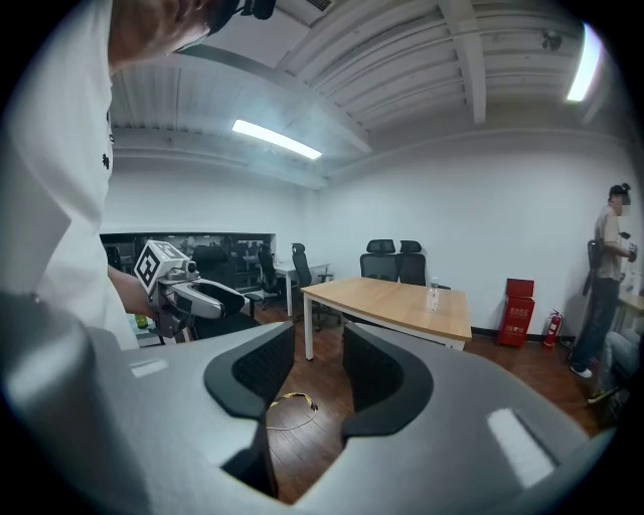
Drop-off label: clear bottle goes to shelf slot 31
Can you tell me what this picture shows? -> It shows a white-walled office room with wooden and white tables, black office chairs, a red box and fire extinguisher by the wall, and people standing around, seen past a gripper's dark jaws.
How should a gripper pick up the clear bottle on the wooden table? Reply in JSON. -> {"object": "clear bottle", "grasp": "close the jaws around the sides of the body", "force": "gentle, so the bottle is not crushed", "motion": "lift straight up and keep it upright"}
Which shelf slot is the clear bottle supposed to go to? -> The clear bottle should go to shelf slot 31.
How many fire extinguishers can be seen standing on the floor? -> Just one.
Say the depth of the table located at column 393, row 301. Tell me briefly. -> I'd estimate 85.0 centimeters.
